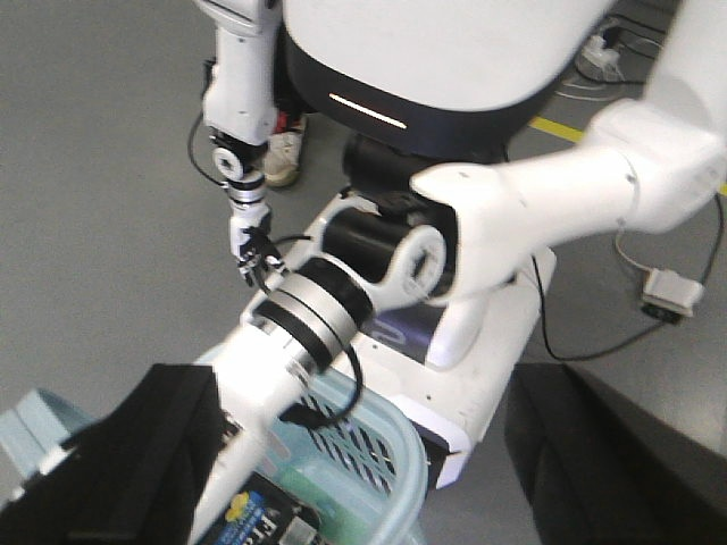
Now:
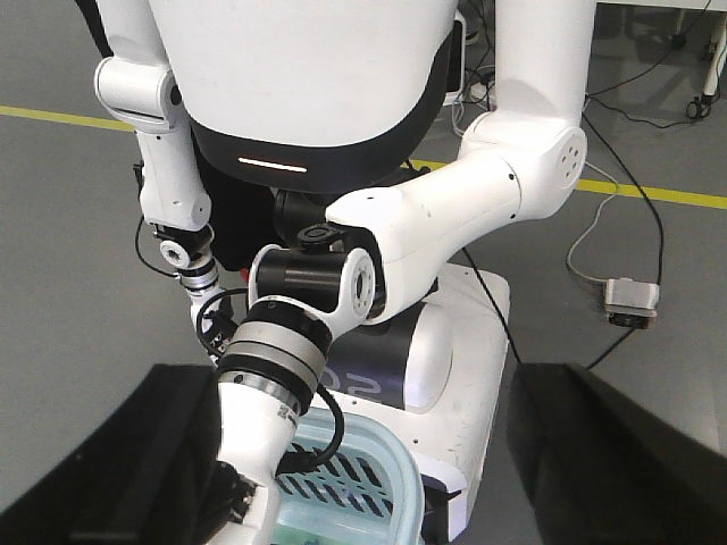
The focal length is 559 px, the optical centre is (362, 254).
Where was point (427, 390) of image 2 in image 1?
[451, 351]
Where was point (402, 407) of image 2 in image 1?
[423, 361]
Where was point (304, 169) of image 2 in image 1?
[404, 126]
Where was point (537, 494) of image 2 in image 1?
on the gripper
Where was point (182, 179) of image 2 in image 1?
[254, 88]
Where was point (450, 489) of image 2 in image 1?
[452, 448]
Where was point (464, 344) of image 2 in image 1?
[498, 312]
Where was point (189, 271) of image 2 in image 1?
[237, 184]
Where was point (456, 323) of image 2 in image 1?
[495, 288]
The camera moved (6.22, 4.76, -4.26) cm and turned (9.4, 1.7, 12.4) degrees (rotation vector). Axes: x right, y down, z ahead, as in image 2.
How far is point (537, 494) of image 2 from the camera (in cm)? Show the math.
Same point in image 1: it moves with the camera, so can't triangulate
Depth by eye ~ 10.2 cm
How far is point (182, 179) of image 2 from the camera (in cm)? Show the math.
Same point in image 1: (254, 88)
Lens distortion: small
Without the rotation = (254, 88) rotated by (-9.4, -1.7, -12.4) degrees = (218, 210)
Shift in x = 218 - 182 = 36 px
Pixels from centre = 218 - 362 = -144 px
Depth = (focal length * move right - pixels from centre * move ahead) / shift = (559 * 6.22 - (-144) * (-4.26)) / 36 = (3476.98 - 613.44) / 36 = 2863.54 / 36 = 79.5 cm
